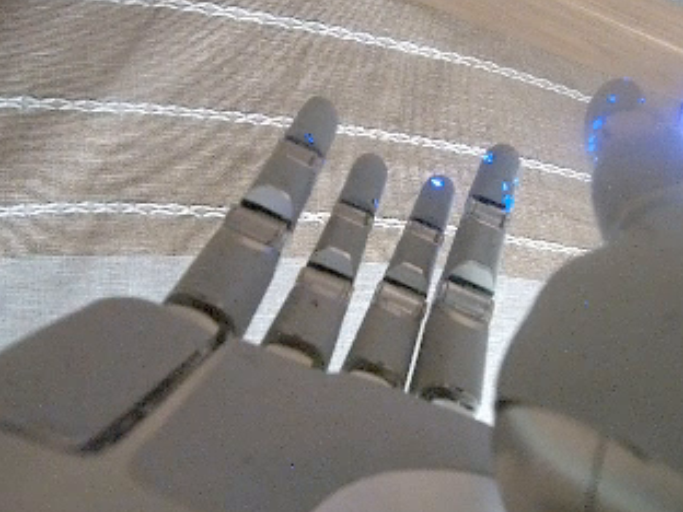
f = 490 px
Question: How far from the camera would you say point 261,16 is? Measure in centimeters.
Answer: 59.1 cm.

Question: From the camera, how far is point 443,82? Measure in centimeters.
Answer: 63.8 cm.

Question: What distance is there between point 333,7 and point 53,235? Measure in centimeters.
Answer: 40.6 cm.

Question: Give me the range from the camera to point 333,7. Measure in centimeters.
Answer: 60.1 cm.

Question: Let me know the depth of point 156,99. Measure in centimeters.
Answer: 59.3 cm.

